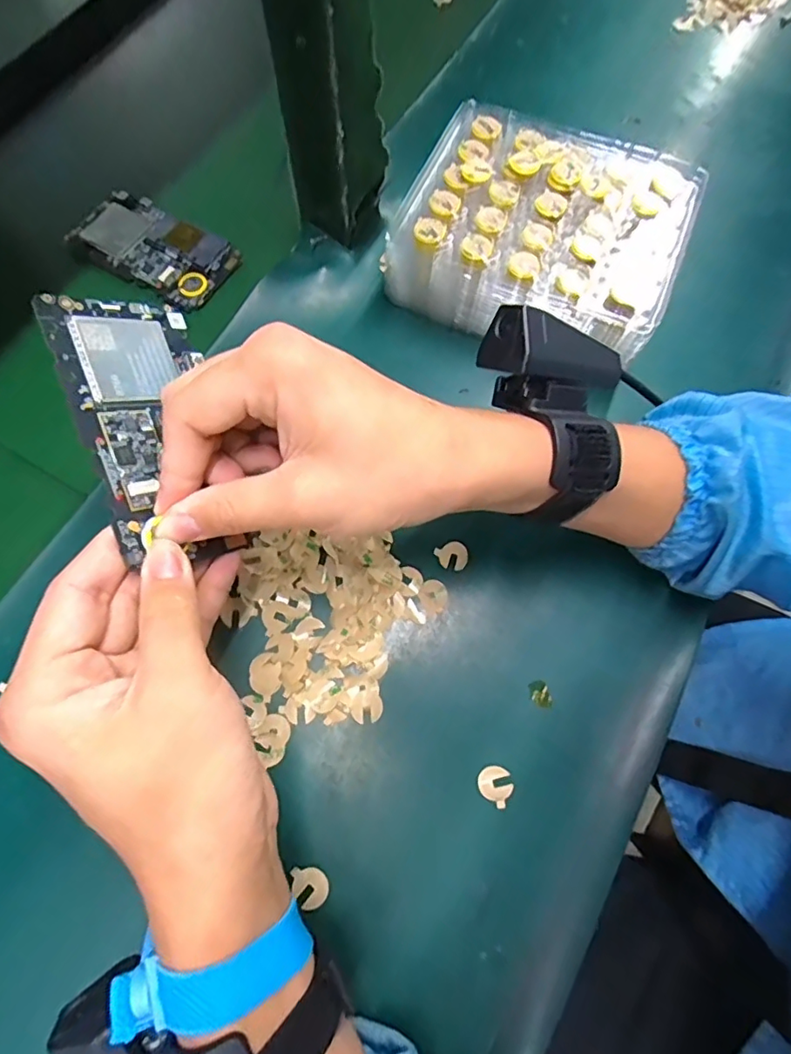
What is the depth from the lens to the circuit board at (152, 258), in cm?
41.6
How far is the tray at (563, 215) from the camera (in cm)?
39.0
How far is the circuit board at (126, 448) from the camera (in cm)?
24.6
